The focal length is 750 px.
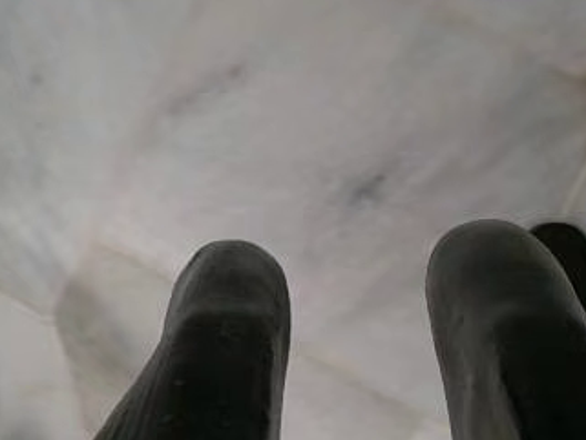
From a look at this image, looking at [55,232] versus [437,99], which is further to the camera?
[55,232]

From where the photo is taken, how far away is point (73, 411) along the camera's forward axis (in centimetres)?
70.8

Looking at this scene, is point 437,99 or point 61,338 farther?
point 61,338

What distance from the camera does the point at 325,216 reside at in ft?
2.167

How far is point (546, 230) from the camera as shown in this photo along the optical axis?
625 millimetres

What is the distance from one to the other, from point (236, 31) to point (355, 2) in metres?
0.109

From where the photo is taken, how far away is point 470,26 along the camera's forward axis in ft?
2.085

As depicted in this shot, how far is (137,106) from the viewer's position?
692mm

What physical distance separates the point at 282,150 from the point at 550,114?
0.764ft

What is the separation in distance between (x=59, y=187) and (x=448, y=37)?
1.255ft

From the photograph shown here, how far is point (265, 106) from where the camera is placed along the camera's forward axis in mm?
669

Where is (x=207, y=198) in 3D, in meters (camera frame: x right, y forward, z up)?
(-0.078, 0.681, 0.020)

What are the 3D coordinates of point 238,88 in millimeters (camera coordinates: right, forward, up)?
(-49, 674, 118)

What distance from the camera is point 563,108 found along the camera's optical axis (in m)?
0.622

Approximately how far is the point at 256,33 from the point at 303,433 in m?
0.362

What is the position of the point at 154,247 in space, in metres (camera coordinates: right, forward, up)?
(-0.128, 0.691, -0.026)

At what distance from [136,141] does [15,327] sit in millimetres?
216

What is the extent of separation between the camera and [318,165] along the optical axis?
2.168ft

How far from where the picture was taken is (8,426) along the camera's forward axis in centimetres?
72.0

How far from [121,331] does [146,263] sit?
69 mm
